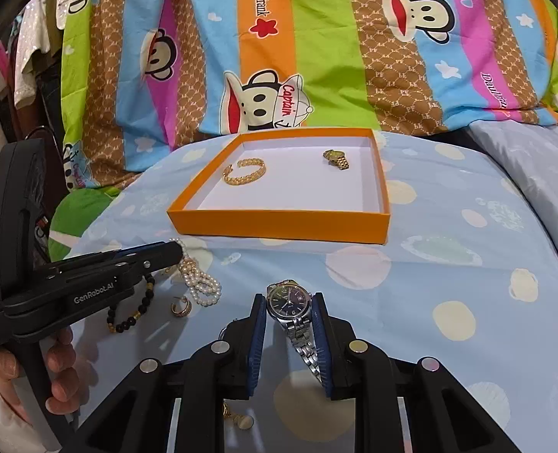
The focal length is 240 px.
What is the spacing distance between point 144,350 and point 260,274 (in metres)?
0.115

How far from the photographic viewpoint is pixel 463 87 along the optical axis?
340 millimetres

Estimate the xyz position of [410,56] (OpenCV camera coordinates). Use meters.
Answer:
(0.282, -0.387, 0.369)

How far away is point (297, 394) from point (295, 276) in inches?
3.41

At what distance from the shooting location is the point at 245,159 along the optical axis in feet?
1.106

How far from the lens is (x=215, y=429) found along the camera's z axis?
0.042 m

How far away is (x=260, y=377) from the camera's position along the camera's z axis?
0.123 meters

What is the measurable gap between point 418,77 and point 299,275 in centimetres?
50.2

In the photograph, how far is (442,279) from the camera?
14.5 cm

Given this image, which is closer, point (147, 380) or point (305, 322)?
point (147, 380)

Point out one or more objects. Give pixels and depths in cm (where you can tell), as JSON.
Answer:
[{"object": "black bead bracelet", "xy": [134, 312]}, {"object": "gold stud", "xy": [244, 421], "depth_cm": 10.1}, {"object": "pearl bracelet", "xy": [201, 282]}, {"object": "striped monkey-print quilt", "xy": [288, 62], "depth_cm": 44.9}, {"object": "gold hoop earring", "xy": [182, 309]}, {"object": "silver watch", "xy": [288, 300], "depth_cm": 12.0}]

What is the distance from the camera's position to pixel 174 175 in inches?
14.90

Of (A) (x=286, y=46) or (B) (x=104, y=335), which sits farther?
(A) (x=286, y=46)

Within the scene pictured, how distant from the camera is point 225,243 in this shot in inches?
8.54

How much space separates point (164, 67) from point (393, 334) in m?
0.821

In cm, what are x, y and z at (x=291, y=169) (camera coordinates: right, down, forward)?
(1.6, -7.5, 30.6)

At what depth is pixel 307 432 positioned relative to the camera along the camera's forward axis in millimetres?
92

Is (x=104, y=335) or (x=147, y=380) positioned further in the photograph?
(x=104, y=335)
